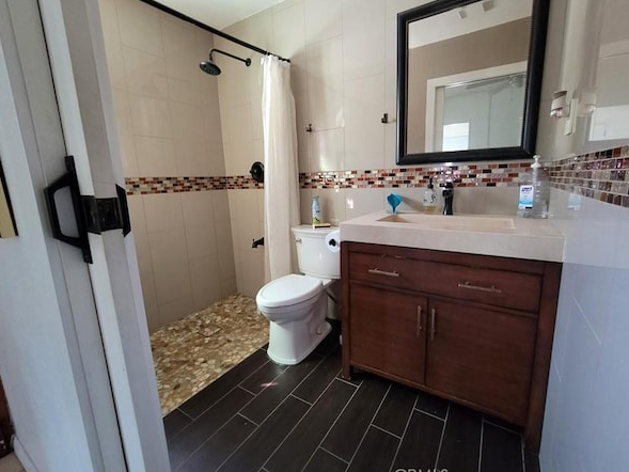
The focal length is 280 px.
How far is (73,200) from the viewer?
0.47 metres

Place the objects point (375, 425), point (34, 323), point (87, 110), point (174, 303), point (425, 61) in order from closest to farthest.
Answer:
point (87, 110) → point (34, 323) → point (375, 425) → point (425, 61) → point (174, 303)

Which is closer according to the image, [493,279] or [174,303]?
[493,279]

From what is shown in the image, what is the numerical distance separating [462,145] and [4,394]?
2.26m

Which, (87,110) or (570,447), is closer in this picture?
(87,110)

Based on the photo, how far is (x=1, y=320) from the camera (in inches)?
33.5

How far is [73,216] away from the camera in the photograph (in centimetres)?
48

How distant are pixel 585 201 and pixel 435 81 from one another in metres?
1.05

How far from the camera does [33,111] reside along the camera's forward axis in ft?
1.41

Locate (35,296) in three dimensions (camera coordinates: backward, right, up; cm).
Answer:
(-58, -56, -12)

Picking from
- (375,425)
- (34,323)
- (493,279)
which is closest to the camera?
(34,323)

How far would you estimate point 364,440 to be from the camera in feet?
3.81

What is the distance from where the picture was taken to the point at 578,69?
936 mm

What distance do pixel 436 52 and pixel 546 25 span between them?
45 centimetres

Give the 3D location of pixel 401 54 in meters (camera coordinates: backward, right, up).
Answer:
(-1.50, 0.48, 1.00)

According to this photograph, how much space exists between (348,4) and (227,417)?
2.30m

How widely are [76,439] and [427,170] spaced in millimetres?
1700

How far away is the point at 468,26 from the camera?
134 centimetres

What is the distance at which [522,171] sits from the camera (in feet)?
4.39

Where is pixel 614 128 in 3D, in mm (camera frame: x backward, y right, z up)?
(-569, 634, 227)

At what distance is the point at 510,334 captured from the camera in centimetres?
104

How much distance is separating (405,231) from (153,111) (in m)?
1.86

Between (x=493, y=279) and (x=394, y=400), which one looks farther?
(x=394, y=400)
